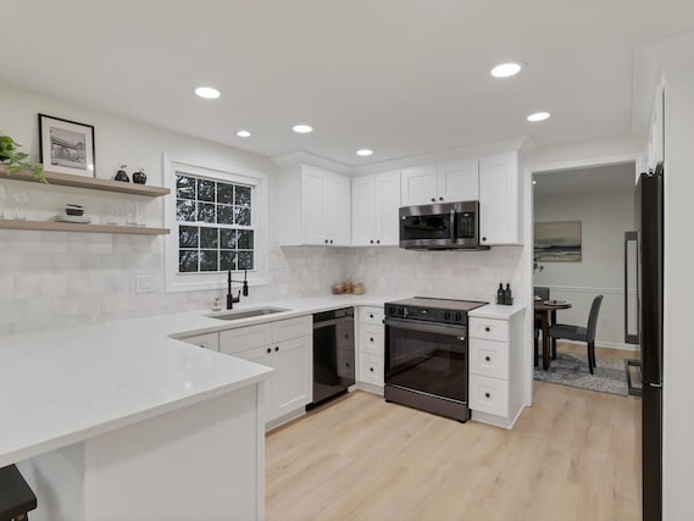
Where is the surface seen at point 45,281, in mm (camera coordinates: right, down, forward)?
(-1876, 129, 2395)

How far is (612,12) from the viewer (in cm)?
165

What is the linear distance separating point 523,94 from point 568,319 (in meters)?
4.89

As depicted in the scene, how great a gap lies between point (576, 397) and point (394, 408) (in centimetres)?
181

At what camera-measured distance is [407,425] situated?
3.21 metres

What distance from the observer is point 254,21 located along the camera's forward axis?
1.68 meters

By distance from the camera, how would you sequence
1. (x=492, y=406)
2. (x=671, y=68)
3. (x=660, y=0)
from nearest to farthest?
1. (x=660, y=0)
2. (x=671, y=68)
3. (x=492, y=406)

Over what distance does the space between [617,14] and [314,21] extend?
1269 millimetres

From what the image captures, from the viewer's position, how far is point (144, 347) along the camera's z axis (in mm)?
1925

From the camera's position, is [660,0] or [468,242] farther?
[468,242]

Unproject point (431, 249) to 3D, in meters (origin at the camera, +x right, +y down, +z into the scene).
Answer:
(0.88, -0.12, 4.15)

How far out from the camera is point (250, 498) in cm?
146

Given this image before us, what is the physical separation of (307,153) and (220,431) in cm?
287

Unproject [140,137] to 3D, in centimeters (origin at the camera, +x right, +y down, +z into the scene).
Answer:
(-154, -92, 289)

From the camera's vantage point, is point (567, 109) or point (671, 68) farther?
point (567, 109)

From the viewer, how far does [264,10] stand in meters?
1.60

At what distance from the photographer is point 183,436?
1.28m

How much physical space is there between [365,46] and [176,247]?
2.13 metres

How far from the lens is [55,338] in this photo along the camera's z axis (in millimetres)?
2151

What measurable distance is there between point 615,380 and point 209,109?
483 centimetres

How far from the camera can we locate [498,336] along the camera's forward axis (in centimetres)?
315

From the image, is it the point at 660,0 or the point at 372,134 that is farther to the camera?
the point at 372,134

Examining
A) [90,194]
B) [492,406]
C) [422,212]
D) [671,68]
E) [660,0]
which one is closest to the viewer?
[660,0]
